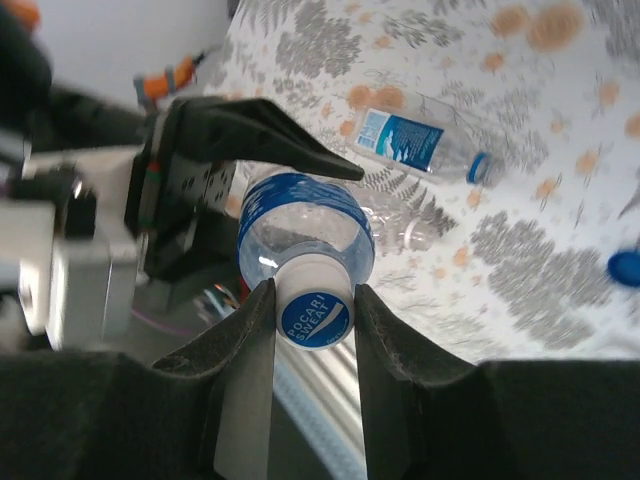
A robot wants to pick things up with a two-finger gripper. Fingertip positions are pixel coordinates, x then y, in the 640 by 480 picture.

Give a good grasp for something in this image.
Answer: [[470, 211], [499, 132]]

